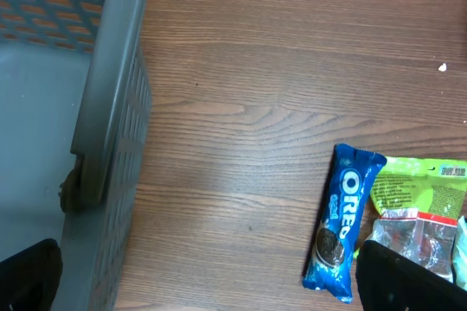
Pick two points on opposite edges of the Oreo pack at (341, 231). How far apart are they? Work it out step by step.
Actual span: about 18.8 cm
Edges: (327, 289), (362, 150)
Apparent span = sqrt((362 - 327)^2 + (289 - 150)^2) = 143 px
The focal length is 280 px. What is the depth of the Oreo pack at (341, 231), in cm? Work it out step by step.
Distance from the camera = focal length * actual span / apparent span = 280 * 18.8 / 143 = 36.8 cm
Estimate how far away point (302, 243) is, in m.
0.391
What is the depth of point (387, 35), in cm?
40.2
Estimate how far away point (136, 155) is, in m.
0.318
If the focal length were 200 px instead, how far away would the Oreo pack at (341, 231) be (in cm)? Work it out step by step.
Distance from the camera = focal length * actual span / apparent span = 200 * 18.8 / 143 = 26.3 cm
